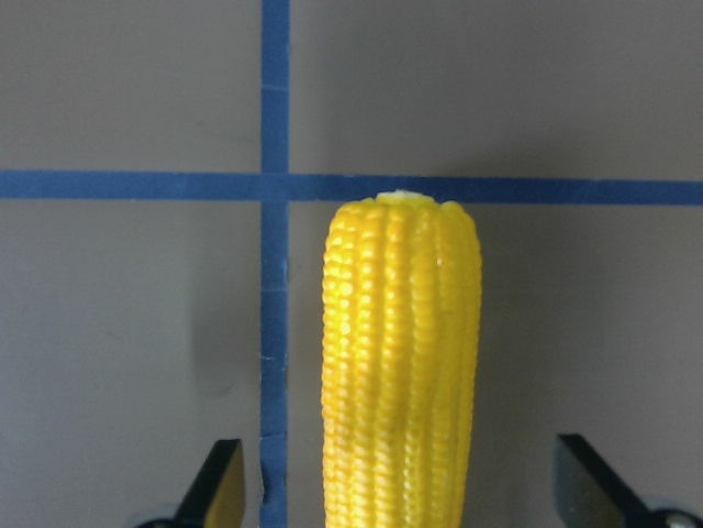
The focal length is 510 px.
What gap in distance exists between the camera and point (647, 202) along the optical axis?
0.199 metres

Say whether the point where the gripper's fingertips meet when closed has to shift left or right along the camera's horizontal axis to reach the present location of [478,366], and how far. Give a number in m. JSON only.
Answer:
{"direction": "right", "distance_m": 0.036}

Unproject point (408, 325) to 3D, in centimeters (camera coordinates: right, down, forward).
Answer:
(1.5, 1.8, 14.6)

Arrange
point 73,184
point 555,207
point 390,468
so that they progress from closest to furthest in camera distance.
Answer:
point 390,468 → point 73,184 → point 555,207

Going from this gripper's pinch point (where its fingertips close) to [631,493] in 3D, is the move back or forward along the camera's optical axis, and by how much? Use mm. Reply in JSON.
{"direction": "back", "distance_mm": 48}

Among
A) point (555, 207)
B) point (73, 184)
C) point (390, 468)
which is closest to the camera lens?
point (390, 468)

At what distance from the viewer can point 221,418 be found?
0.189 meters

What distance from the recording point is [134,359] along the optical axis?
0.600 feet

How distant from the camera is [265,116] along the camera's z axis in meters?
0.180

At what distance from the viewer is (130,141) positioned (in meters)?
0.176

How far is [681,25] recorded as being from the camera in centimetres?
19.5

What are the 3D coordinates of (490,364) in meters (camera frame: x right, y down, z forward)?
(0.052, 0.040, 0.199)

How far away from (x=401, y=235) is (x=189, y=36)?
0.104 meters

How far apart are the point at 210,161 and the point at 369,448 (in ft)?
0.362

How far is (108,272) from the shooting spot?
0.179 metres

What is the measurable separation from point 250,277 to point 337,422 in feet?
0.202

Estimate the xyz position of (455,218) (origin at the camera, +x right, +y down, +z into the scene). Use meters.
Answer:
(0.030, -0.013, 0.153)

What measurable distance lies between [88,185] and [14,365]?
69mm

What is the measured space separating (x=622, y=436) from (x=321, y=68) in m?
0.188

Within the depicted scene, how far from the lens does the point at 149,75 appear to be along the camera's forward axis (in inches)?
6.87

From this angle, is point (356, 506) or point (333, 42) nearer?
point (356, 506)

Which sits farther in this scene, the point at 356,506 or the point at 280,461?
the point at 280,461

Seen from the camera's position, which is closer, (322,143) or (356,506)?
(356,506)

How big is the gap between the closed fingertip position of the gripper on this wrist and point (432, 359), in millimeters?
34

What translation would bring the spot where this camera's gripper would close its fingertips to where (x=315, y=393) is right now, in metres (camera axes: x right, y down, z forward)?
(-0.027, -0.009, 0.032)

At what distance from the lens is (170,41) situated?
0.572ft

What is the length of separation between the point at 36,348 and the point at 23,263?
3.0cm
